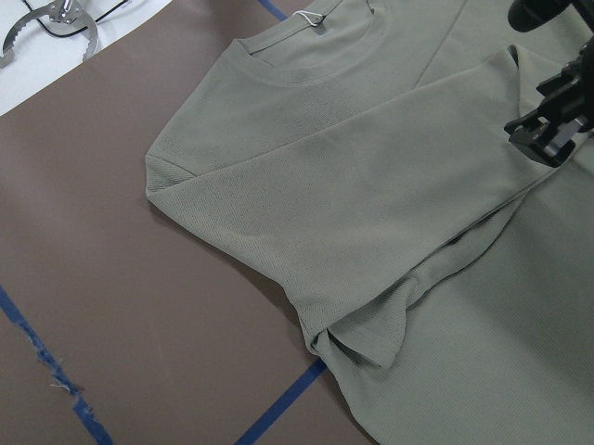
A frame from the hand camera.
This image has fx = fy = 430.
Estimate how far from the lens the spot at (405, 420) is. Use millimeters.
approx. 334 mm
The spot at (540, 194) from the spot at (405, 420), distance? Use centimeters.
approx. 24.5 cm
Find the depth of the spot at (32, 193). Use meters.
approx. 0.408 m
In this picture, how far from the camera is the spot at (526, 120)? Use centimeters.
approx. 35.3 cm
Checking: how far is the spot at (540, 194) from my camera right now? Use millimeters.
approx. 408 mm
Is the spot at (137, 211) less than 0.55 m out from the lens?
yes
